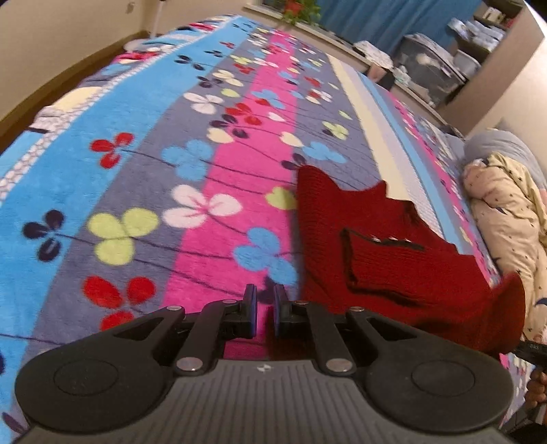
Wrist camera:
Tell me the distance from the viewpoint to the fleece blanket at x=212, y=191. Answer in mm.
285 mm
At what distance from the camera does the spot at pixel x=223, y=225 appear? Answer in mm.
266 mm
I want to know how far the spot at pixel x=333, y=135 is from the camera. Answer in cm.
51.6 cm
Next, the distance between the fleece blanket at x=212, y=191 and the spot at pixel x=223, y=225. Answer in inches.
1.9 in
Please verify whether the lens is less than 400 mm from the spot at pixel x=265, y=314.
yep
